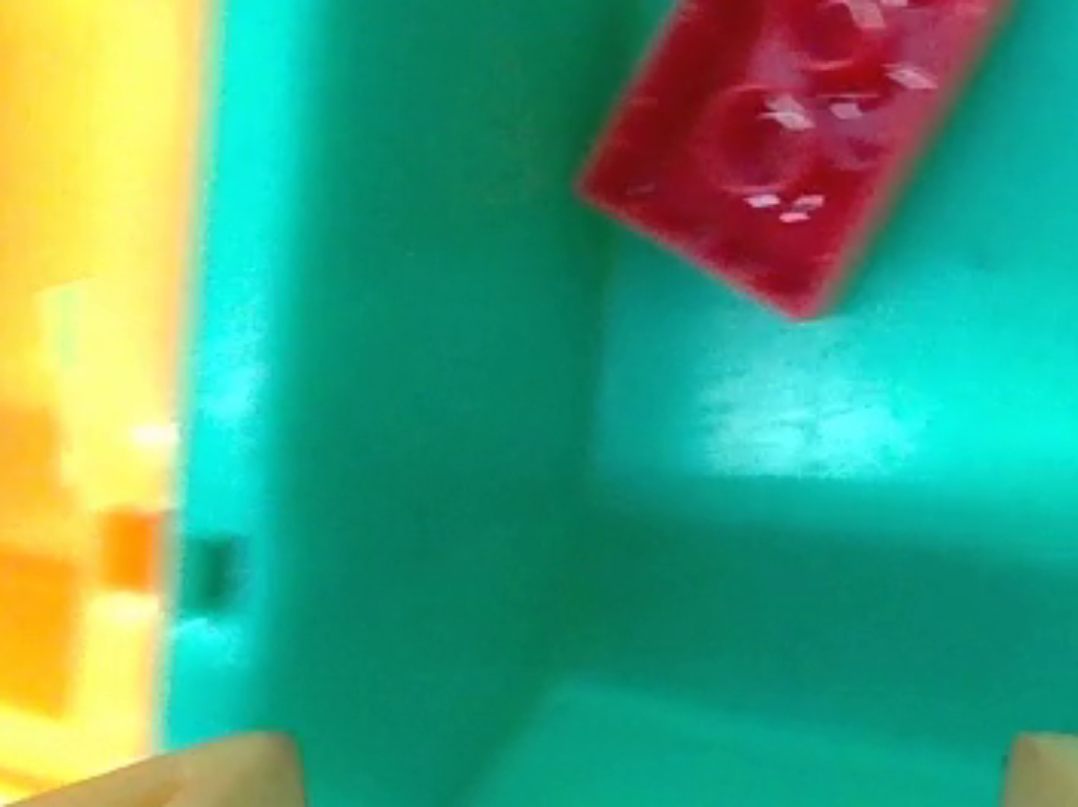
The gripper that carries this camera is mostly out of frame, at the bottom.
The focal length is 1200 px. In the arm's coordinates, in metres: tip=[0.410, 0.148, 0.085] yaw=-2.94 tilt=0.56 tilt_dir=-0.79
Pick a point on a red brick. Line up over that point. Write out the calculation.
Red brick: pixel (845, 10)
Where the gripper would land: (821, 613)
Error right in the picture ≈ 0.008 m
Error up in the picture ≈ 0.073 m
Picture right, in the arm's axes = (cos(yaw), sin(yaw)) = (cos(-2.94), sin(-2.94)) = (-0.980, -0.200)
Picture up, in the arm's axes = (-sin(yaw), cos(yaw)) = (0.200, -0.980)
Move = error right · picture right + error up · picture up = 0.008 · (-0.980, -0.200) + 0.073 · (0.200, -0.980) = (0.007, -0.073) m
New position = tip + move = (0.410, 0.148) + (0.007, -0.073) = (0.417, 0.075) m
Distance to move = √(0.007² + (-0.073)²) = 0.073 m
Already lined up (within 0.02 m)? 0.073 ≥ 0.02, so no
